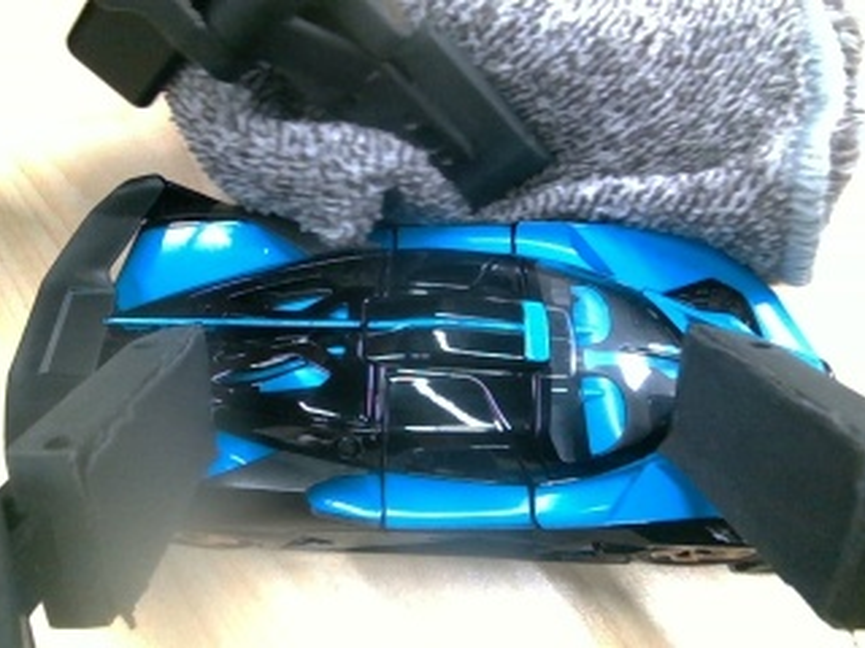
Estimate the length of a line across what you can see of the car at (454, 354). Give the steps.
Physical size ~ 6.3 cm
Endpoints: (435, 551), (468, 226)
Size in the image = sqrt((468 - 435)**2 + (551 - 226)**2) = 327 px
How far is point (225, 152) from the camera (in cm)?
10.9
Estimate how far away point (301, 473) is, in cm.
9.6
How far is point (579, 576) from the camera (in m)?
0.112
